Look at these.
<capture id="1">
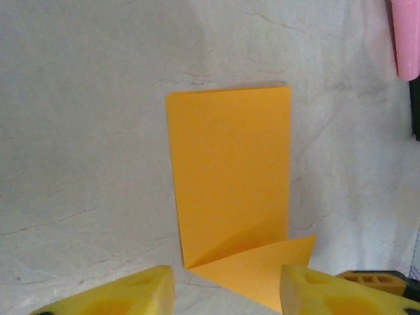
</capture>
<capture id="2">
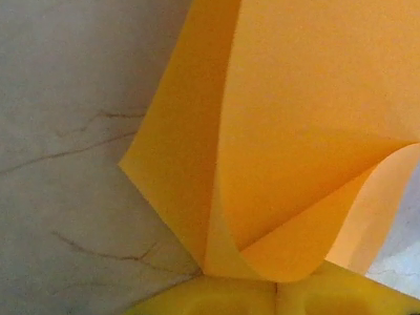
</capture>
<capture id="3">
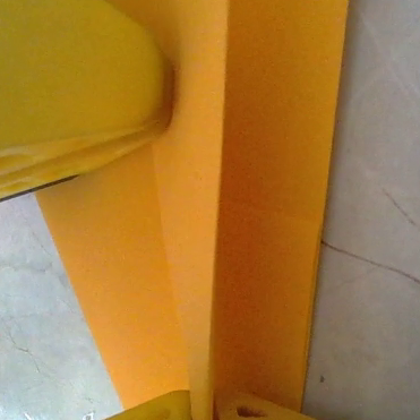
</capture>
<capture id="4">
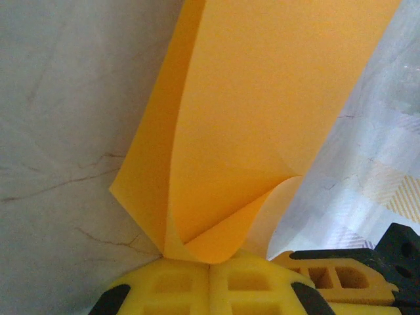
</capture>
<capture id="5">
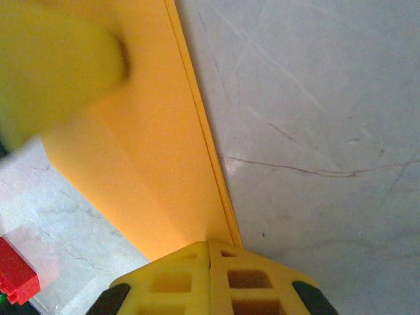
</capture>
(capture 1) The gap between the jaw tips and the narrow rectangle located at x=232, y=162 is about 9.9 cm.
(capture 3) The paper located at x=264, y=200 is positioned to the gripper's right.
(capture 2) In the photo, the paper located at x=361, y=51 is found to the right of the gripper.
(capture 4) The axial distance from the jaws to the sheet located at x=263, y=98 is 0.9 cm.
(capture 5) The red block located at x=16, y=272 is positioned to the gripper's left.
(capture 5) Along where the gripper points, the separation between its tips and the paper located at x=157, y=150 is 1.0 cm.
